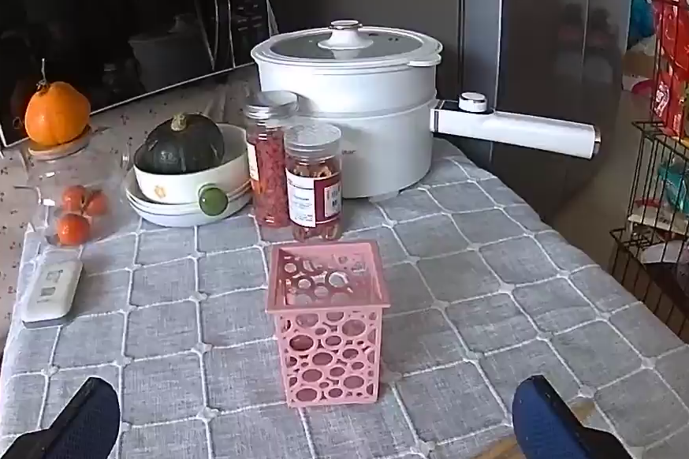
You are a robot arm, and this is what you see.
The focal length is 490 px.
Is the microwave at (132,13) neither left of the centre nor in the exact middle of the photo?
No

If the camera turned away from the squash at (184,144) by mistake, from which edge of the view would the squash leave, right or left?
Left

